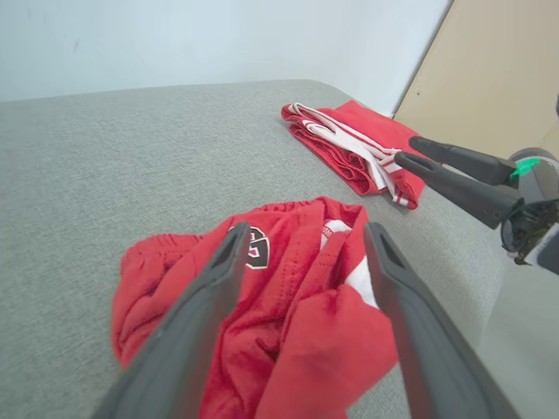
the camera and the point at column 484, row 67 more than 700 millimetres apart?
Yes
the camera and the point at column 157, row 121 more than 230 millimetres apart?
Yes
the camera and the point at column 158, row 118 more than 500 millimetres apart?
No
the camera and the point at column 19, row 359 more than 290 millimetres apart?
No
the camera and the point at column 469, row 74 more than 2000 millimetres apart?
No
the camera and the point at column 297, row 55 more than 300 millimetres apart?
Yes
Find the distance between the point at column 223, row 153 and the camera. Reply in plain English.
The distance from the camera to the point at column 223, row 153 is 282 millimetres.
